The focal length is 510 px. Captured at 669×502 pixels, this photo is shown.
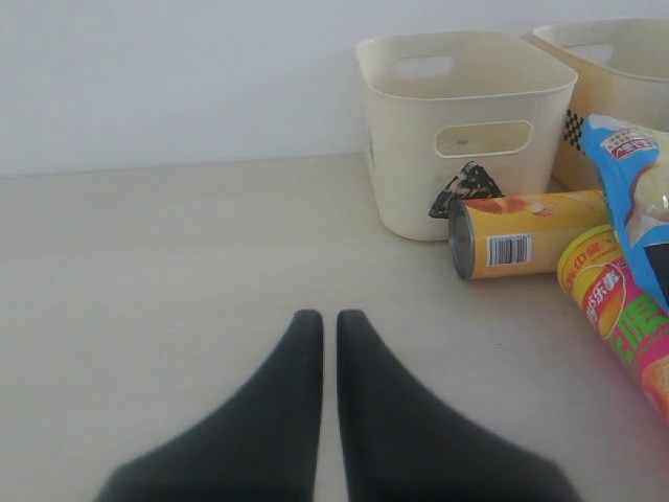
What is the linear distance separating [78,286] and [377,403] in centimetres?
46.3

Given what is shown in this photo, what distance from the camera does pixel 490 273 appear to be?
1.381ft

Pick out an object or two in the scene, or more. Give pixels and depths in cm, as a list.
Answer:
- yellow tube [533,246]: 40.4 cm

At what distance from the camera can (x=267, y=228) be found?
1.781 feet

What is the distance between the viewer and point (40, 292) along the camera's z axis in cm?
46.5

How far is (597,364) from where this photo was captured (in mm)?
361

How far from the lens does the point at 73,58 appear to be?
1.964 ft

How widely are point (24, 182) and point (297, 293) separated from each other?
44.1 cm

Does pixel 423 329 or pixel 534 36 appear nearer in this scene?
pixel 423 329

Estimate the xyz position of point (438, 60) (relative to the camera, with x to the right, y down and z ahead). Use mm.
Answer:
(131, -207, 639)

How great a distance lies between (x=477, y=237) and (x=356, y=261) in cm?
11.9

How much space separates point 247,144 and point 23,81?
0.266 m

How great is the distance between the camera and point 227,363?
1.250 feet

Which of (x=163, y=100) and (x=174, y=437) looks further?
(x=163, y=100)

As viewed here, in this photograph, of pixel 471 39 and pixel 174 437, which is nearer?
pixel 174 437

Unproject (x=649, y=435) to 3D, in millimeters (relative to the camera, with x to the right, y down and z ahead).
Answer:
(191, 125, 313)

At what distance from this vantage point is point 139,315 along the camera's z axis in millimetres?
433

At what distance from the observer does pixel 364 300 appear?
1.425ft
